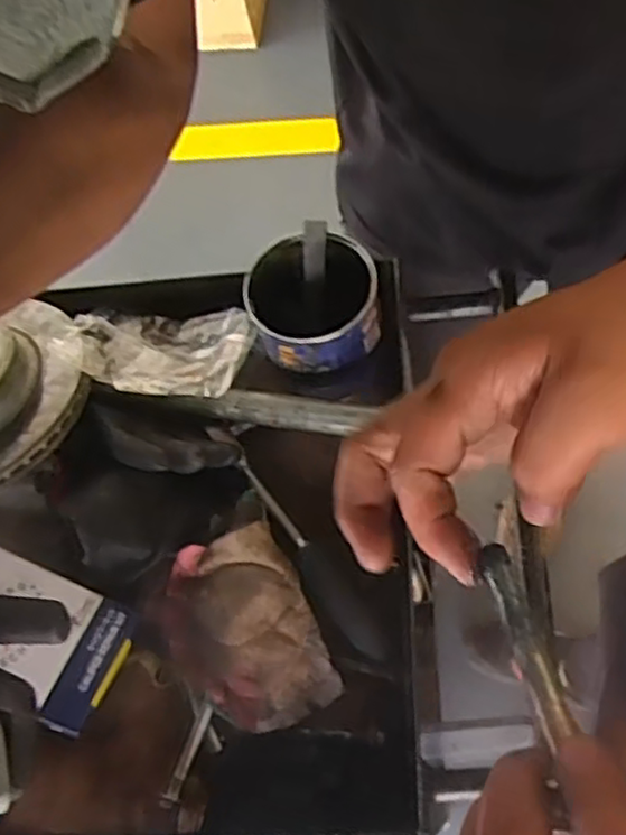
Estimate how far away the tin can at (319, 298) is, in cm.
61.3
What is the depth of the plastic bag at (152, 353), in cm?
64.4
